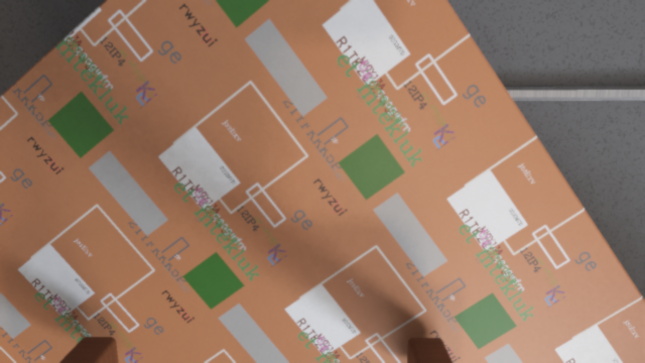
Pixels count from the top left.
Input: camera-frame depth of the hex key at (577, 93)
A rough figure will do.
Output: 173 mm, roughly.
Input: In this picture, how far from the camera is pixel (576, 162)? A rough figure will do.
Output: Roughly 184 mm from the viewpoint.
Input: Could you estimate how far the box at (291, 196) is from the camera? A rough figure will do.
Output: 147 mm.
